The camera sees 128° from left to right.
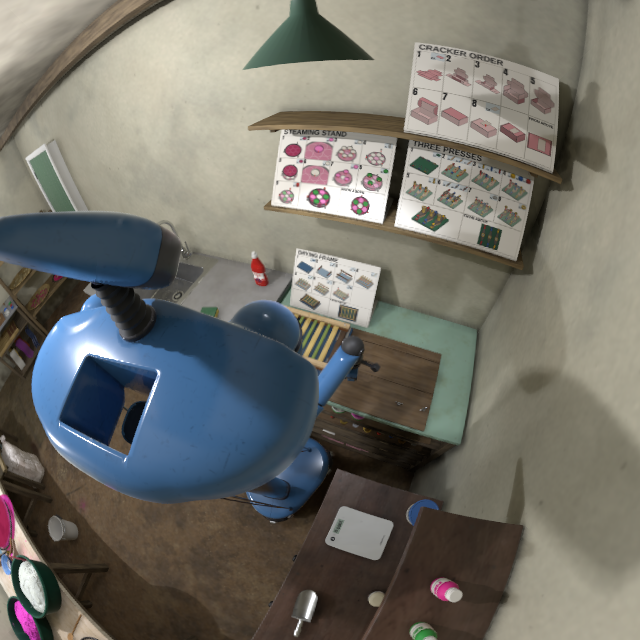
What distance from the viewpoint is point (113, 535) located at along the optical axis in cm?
136.9

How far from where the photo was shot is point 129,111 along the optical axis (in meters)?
1.03

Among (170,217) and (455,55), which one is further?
(170,217)

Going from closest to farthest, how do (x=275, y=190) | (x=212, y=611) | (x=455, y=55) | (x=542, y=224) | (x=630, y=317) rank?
(x=630, y=317) < (x=455, y=55) < (x=542, y=224) < (x=275, y=190) < (x=212, y=611)

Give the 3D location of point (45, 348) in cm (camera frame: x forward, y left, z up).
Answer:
(42.5, 60.3, -6.3)

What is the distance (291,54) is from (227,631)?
8.472 feet

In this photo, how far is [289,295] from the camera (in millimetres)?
1540

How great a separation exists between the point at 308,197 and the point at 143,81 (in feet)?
3.64

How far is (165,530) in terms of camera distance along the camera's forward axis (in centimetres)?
146.0

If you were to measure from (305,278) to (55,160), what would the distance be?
252.0cm

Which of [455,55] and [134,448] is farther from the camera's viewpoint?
[455,55]

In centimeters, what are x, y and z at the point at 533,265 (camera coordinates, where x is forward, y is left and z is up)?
(77.6, -72.4, 18.5)

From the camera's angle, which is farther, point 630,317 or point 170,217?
point 170,217

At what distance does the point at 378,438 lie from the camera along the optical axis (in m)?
1.36

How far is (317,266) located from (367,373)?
21.75 inches

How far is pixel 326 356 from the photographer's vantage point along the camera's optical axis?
1263mm

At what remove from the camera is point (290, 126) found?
0.72 m

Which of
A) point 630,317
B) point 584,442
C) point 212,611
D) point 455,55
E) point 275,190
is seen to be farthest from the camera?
point 212,611

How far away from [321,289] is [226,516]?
5.314 ft

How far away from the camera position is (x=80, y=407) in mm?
381

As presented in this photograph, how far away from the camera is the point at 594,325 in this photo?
386mm

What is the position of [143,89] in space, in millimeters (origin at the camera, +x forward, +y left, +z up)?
(908, 878, 1147)

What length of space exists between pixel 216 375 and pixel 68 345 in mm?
368
